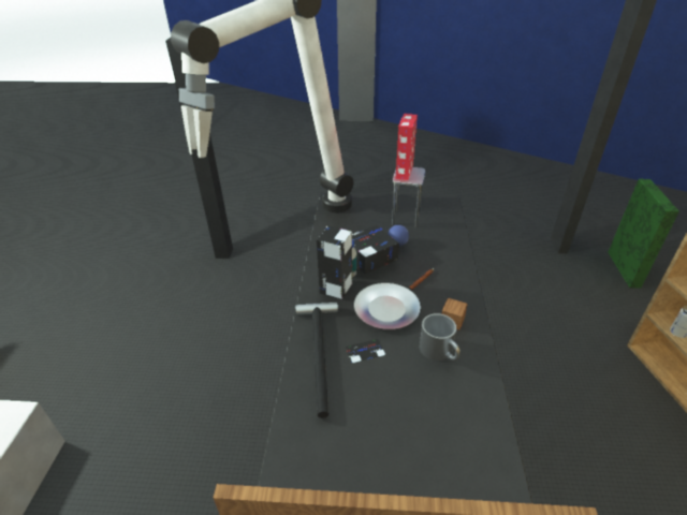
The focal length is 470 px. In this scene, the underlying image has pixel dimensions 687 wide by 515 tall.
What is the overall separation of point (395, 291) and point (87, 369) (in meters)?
1.683

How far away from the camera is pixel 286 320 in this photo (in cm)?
246.2

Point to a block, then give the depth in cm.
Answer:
(455, 311), 119.8 cm

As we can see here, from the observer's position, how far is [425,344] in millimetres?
1129

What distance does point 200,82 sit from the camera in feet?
3.776

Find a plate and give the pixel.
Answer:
(386, 306)

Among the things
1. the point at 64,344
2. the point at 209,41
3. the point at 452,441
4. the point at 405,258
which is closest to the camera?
the point at 452,441

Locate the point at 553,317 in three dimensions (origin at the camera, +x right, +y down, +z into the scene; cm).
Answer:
(108.8, 30.9, 245.3)

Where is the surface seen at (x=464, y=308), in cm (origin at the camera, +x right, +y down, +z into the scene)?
(30.8, 13.0, 120.6)

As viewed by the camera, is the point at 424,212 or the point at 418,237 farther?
the point at 424,212

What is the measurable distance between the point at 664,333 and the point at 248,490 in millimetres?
2061

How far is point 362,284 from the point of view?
4.466 feet

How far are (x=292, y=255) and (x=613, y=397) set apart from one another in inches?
71.40

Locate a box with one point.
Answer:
(406, 146)

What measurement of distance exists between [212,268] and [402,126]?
1764 mm

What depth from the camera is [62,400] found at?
209.3 cm

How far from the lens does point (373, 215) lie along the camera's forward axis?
5.408ft

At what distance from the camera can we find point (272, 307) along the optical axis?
253.9 cm

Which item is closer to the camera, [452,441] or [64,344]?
[452,441]

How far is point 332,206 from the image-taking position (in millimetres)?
1646
